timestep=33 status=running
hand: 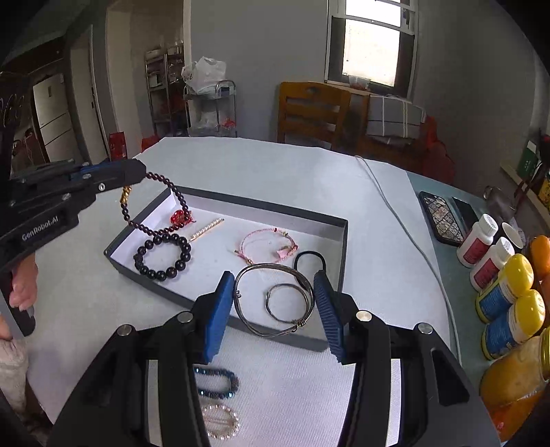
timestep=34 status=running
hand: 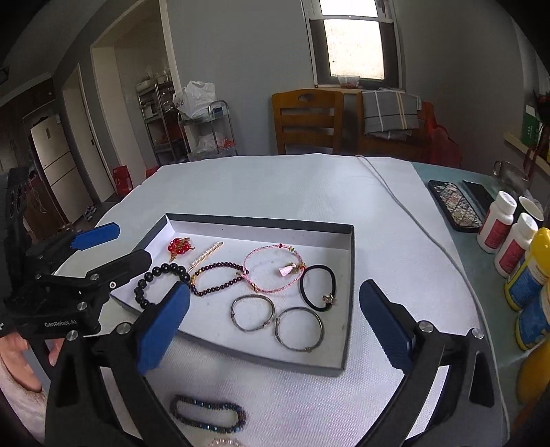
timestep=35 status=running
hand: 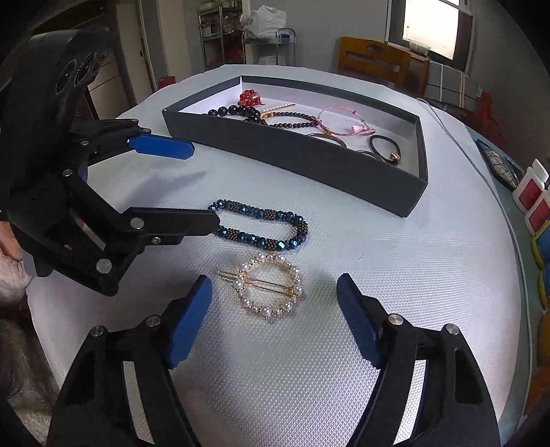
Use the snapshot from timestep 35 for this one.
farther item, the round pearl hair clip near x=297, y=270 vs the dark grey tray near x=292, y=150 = dark grey tray
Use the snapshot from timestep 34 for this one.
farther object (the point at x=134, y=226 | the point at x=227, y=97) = point at x=227, y=97
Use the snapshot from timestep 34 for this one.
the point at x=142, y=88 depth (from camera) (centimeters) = 169.3
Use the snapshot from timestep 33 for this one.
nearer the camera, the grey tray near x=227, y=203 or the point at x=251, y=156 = grey tray near x=227, y=203
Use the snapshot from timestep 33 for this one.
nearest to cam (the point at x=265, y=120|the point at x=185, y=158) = point at x=185, y=158
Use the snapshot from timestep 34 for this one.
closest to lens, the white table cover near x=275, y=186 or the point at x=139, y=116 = white table cover near x=275, y=186
